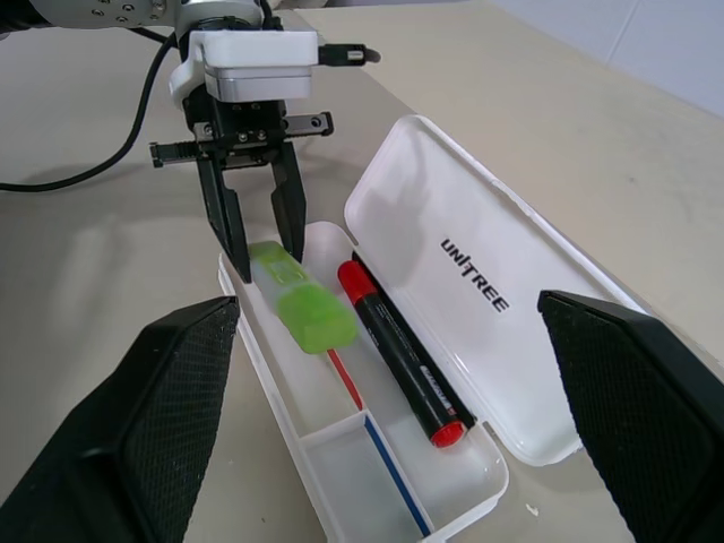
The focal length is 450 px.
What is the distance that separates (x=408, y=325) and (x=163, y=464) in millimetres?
203

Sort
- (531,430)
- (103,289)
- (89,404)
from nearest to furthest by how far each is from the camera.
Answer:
(89,404), (531,430), (103,289)

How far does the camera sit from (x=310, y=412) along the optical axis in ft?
0.745

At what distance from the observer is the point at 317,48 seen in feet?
0.584

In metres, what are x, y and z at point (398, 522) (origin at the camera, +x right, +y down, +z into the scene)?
(0.019, 0.111, 0.195)

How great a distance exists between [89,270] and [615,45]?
28.67 inches

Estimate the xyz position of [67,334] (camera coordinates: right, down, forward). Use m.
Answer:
(-0.163, 0.036, 0.250)

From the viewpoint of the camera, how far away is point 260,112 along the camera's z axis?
0.230 metres

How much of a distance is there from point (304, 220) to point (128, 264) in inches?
4.67

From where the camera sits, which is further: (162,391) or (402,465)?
(402,465)

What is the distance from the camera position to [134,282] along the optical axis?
10.87 inches

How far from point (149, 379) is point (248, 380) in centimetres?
18.2

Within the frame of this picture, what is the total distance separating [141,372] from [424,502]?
17.5 cm

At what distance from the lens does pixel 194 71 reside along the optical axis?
0.205 m

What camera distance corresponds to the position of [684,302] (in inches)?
12.14

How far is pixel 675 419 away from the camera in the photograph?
6.0 cm

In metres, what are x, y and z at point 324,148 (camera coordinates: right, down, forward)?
(-0.028, -0.106, 0.391)

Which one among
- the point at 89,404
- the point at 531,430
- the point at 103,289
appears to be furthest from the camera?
the point at 103,289

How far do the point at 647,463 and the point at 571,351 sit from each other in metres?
0.026

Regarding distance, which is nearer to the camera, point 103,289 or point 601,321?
point 601,321

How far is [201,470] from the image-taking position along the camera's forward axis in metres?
0.079

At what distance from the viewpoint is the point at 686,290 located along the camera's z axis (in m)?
0.316
